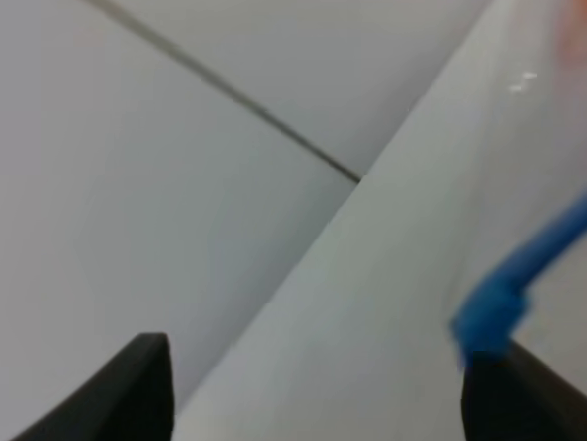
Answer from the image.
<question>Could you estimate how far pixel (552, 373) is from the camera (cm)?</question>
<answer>10.0 centimetres from the camera.</answer>
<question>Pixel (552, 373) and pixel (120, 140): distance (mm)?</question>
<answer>The distance is about 242 millimetres.</answer>
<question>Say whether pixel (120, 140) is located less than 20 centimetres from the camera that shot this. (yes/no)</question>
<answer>No</answer>
